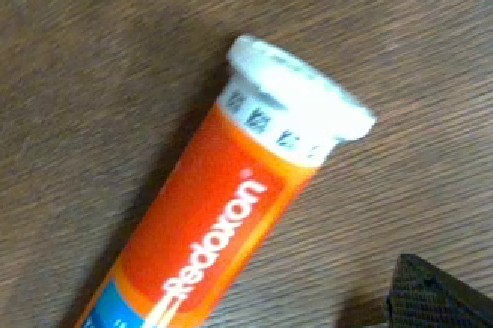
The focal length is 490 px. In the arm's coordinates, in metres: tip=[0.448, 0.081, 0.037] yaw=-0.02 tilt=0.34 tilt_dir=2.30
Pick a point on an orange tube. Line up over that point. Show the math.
Orange tube: pixel (261, 145)
Going straight down, the gripper lands at: (192, 248)
Gap right in the picture ~ 0.014 m
Gap up in the picture ~ 0.025 m
Picture right, in the arm's axes = (cos(yaw), sin(yaw)) = (cos(-0.02), sin(-0.02)) = (1.000, -0.020)
Picture up, in the arm's axes = (-sin(yaw), cos(yaw)) = (0.020, 1.000)
Move = gap right * picture right + gap up * picture up = 0.014 * (1.000, -0.020) + 0.025 * (0.020, 1.000) = (0.015, 0.025) m
Target = tip + move = (0.448, 0.081) + (0.015, 0.025) = (0.463, 0.106) m
Length of the move = sqrt(0.015**2 + 0.025**2) = 0.029 m
Lined up before moving (within 0.02 m)? 0.029 >= 0.02, so no
